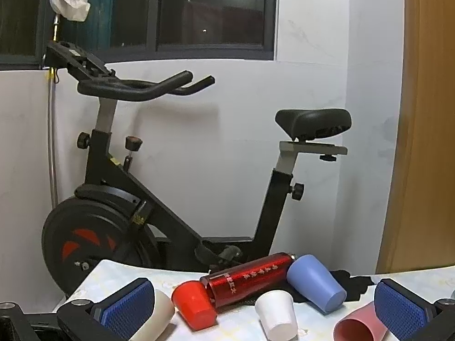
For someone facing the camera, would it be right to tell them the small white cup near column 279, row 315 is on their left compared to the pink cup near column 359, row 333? No.
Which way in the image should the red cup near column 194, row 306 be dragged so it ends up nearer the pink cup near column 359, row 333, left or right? Right.
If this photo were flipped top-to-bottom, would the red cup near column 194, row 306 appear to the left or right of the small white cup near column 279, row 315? Left.
